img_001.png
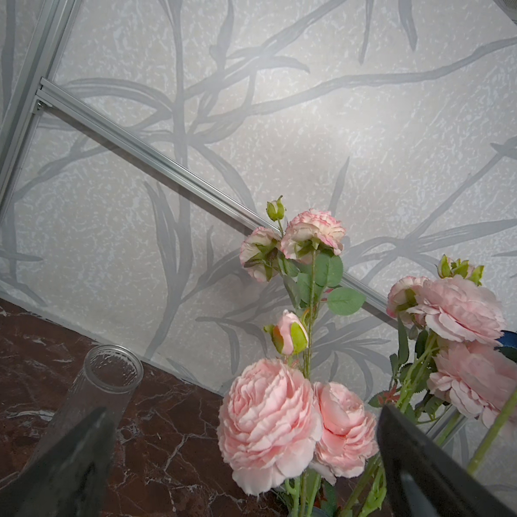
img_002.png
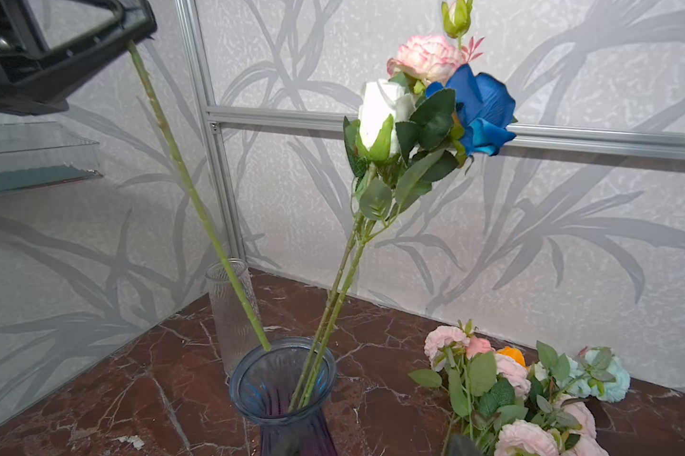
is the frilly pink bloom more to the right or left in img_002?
right
